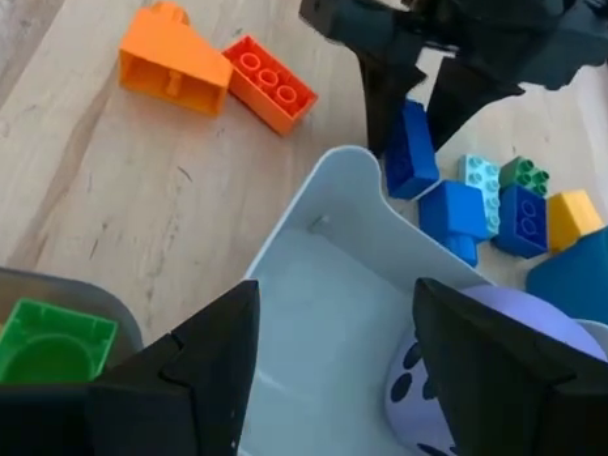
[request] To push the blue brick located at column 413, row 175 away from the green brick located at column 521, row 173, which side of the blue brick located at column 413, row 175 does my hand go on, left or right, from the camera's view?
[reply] Right
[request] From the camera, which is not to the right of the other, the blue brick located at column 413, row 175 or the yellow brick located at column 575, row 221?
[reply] The blue brick
